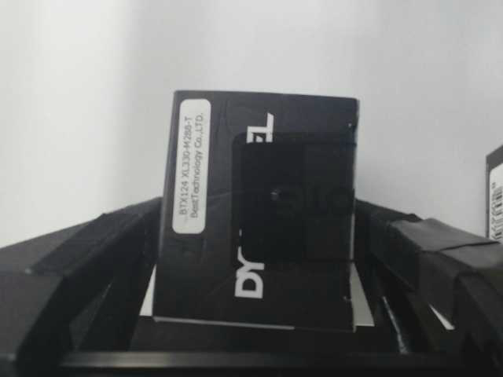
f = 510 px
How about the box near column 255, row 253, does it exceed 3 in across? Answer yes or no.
No

